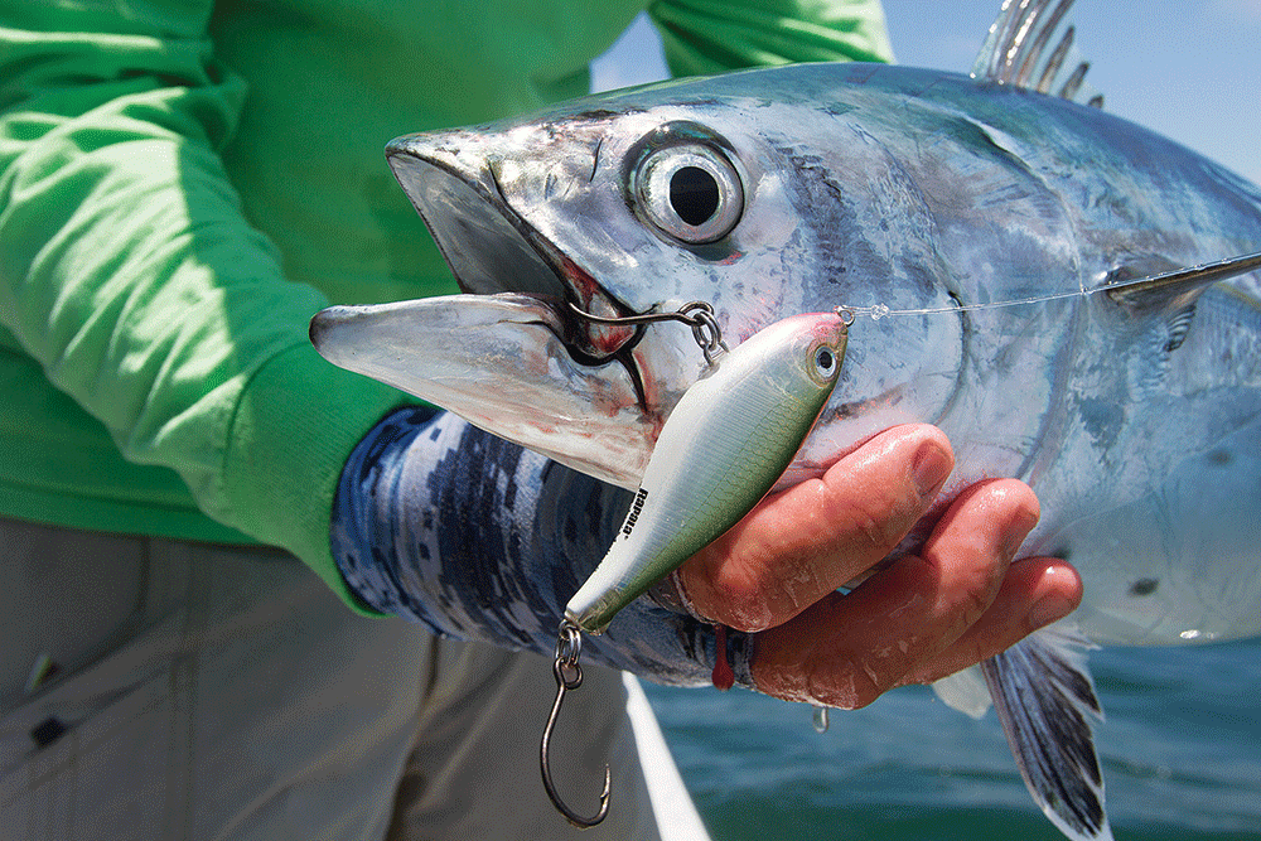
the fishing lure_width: 3.0 cm
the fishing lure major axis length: 14.0 cm
